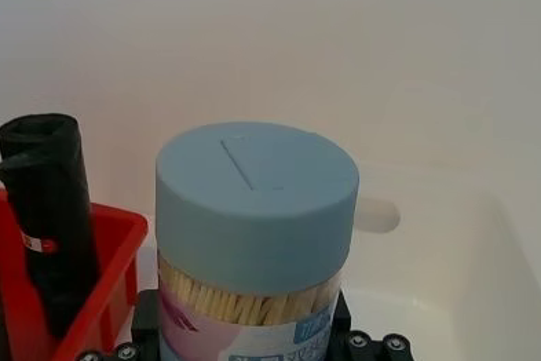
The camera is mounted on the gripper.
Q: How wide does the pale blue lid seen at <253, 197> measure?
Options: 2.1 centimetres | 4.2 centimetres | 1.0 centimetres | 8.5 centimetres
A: 4.2 centimetres
